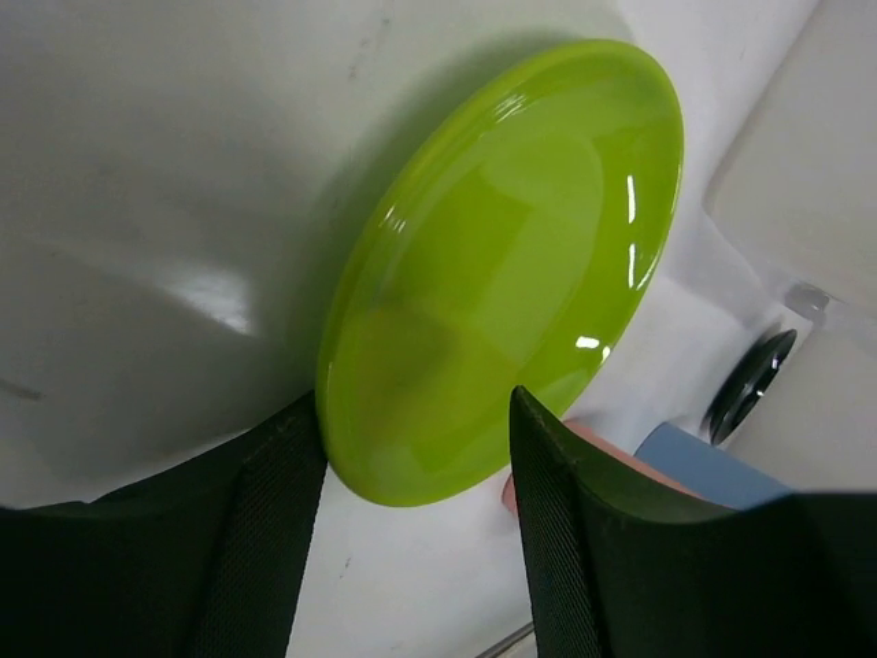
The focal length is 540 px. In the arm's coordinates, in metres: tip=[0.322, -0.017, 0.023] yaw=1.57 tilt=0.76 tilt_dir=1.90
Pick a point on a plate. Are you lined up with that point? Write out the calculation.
Plate: at (498, 273)
Spot straight below the gripper: (397, 378)
Offset right in the image ≈ 0.041 m
Offset up in the image ≈ 0.018 m
Image right, in the arm's axes = (cos(yaw), sin(yaw)) = (cos(1.57), sin(1.57)) = (0.001, 1.000)
Image up, in the arm's axes = (-sin(yaw), cos(yaw)) = (-1.000, 0.001)
Move = offset right × image right + offset up × image up = 0.041 × (0.001, 1.000) + 0.018 × (-1.000, 0.001) = (-0.018, 0.041) m
Goal = tip + move = (0.322, -0.017) + (-0.018, 0.041) = (0.304, 0.024) m
Distance to move = √((-0.018)² + 0.041²) = 0.045 m
Lined up (within 0.02 m)? 0.045 ≥ 0.02, so no
